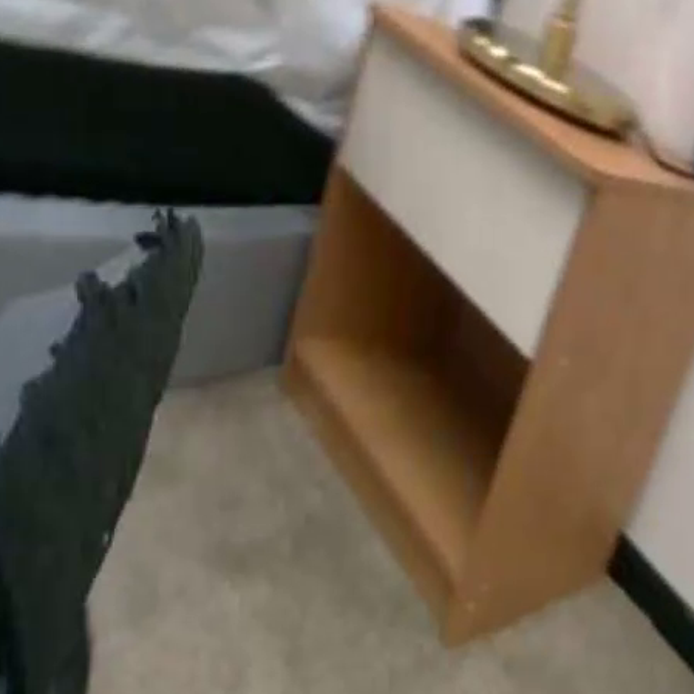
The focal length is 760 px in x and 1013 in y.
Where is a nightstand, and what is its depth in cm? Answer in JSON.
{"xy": [512, 285], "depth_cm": 77.3}
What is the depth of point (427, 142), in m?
0.86
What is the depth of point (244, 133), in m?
0.94
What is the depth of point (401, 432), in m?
0.98
